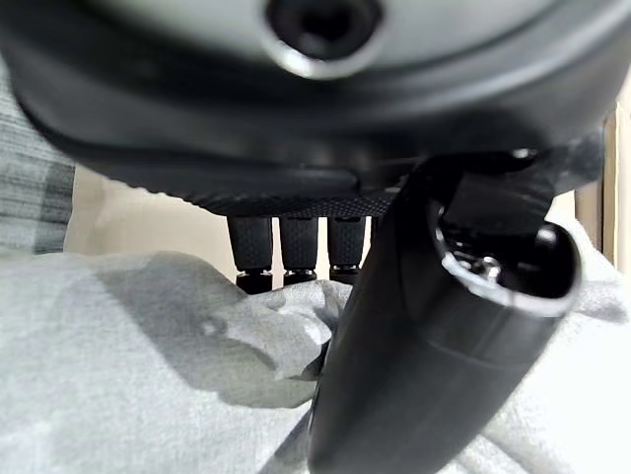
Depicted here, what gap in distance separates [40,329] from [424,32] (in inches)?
5.53

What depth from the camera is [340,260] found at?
0.135 meters

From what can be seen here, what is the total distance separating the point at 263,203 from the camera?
3.65 inches

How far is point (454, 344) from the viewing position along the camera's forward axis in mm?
65

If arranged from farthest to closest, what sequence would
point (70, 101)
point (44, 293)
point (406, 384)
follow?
point (44, 293)
point (406, 384)
point (70, 101)

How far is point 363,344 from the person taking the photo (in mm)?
85

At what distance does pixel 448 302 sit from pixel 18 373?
133 mm

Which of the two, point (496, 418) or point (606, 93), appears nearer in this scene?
point (606, 93)

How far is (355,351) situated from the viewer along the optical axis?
3.48 inches

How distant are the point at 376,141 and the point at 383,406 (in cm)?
7.0

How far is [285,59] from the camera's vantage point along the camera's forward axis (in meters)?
0.051

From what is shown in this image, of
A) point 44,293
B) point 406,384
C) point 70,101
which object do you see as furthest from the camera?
point 44,293

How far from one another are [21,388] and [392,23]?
142 mm

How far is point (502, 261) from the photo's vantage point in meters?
0.070

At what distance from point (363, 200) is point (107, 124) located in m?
0.061

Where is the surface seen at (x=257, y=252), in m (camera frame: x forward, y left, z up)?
(0.129, 0.031, -0.002)

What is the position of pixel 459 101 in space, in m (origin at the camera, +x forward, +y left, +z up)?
(0.053, -0.023, 0.026)

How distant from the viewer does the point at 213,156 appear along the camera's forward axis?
6.3 cm

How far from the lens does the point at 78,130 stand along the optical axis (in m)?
0.060

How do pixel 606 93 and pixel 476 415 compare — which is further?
pixel 476 415

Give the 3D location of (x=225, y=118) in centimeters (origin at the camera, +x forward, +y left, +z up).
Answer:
(5.5, 1.9, 2.4)

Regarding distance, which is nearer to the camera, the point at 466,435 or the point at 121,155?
the point at 121,155

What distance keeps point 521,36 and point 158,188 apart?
85 millimetres
